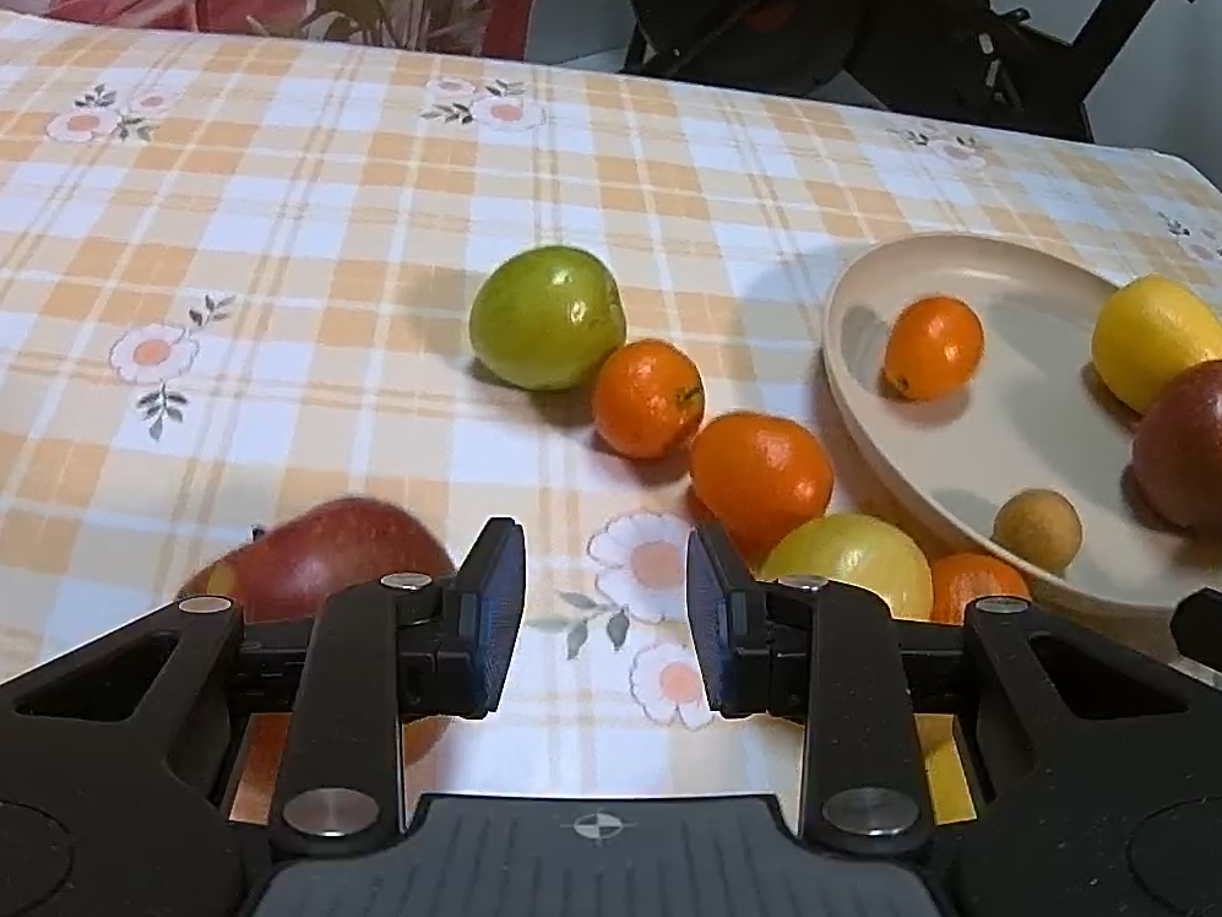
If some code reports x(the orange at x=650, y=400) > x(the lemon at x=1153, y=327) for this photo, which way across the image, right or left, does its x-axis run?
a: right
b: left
b

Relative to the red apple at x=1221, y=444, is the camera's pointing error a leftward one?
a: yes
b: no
a

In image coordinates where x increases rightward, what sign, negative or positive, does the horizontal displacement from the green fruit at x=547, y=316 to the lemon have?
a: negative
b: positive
b

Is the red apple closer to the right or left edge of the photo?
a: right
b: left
a

